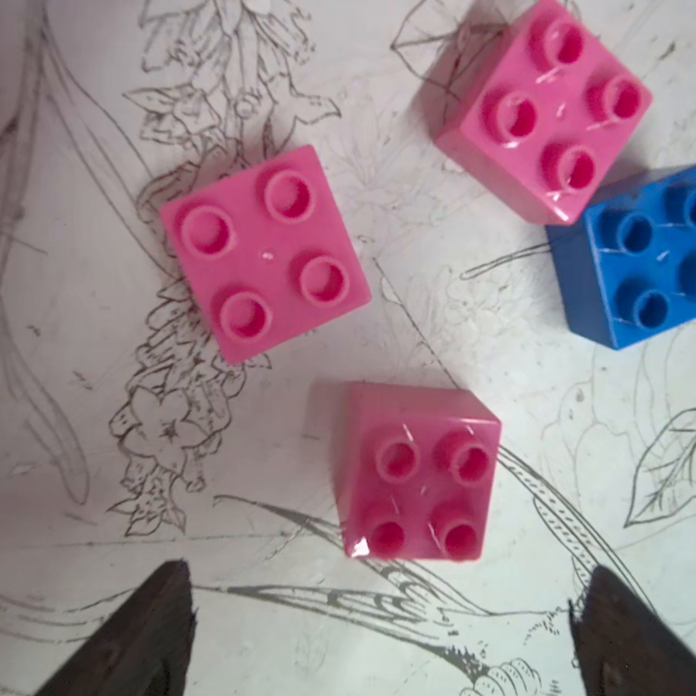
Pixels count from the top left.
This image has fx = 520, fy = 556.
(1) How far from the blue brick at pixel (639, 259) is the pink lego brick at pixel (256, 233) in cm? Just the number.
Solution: 8.3
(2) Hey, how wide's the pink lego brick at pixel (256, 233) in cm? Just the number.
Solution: 3.2
